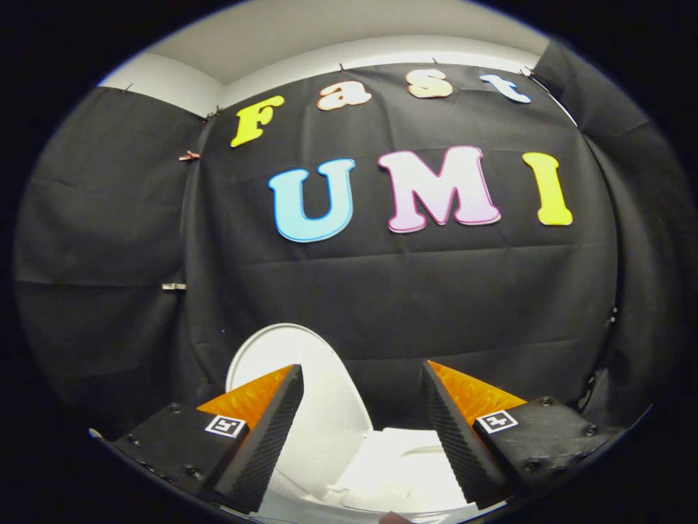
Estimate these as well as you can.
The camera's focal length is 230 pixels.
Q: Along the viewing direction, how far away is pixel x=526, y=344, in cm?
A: approximately 59 centimetres
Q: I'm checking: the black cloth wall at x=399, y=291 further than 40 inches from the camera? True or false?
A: false
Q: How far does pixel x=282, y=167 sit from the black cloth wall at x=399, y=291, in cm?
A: approximately 68 centimetres
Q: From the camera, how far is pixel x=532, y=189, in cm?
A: approximately 56 centimetres
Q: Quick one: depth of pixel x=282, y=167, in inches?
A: approximately 32 inches
